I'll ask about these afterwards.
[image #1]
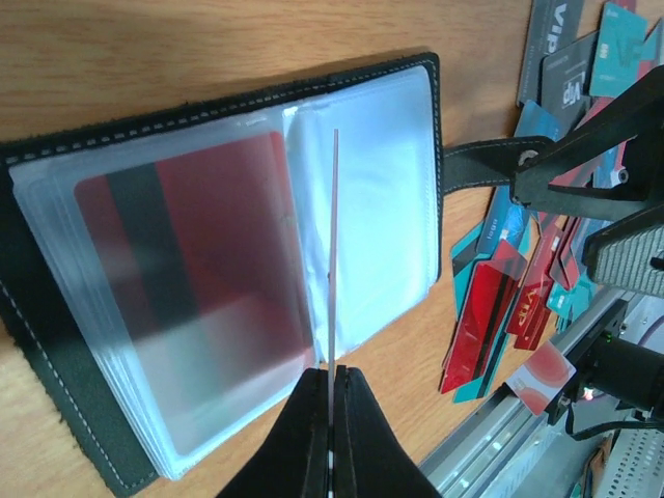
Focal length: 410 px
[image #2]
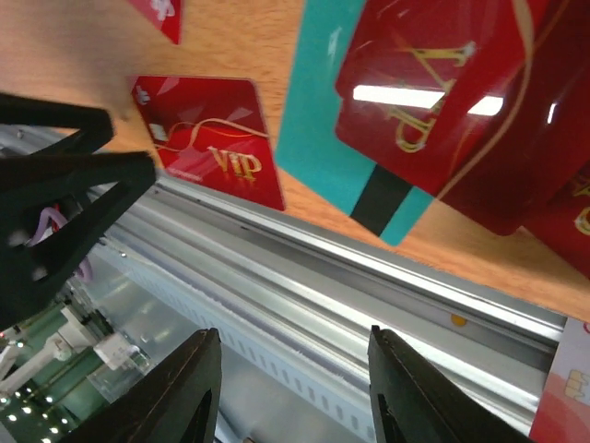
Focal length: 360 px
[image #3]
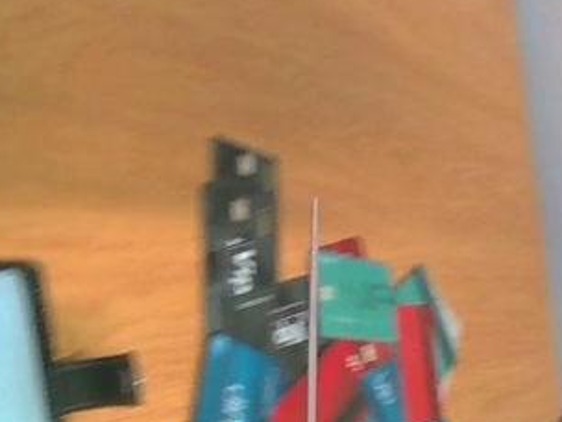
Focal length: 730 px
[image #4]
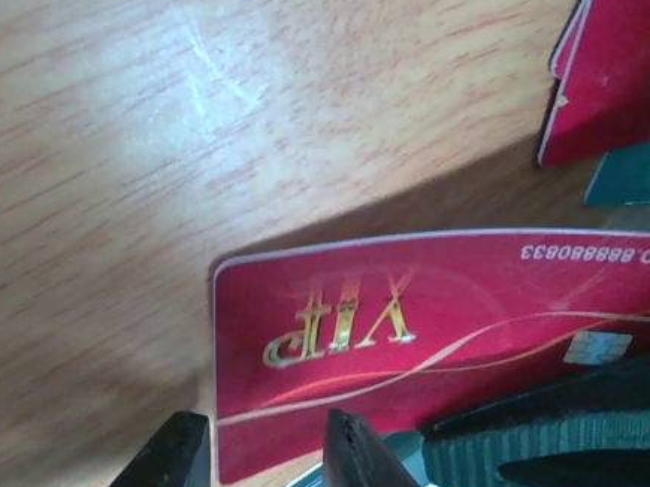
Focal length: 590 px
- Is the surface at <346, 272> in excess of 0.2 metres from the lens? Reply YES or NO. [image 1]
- NO
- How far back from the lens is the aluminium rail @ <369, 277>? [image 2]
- approximately 0.167 metres
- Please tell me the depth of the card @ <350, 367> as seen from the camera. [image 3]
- approximately 0.449 metres
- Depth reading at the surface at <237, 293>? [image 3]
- approximately 0.388 metres
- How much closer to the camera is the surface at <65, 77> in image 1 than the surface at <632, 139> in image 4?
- 0.045 metres
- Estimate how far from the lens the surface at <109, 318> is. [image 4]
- approximately 0.079 metres
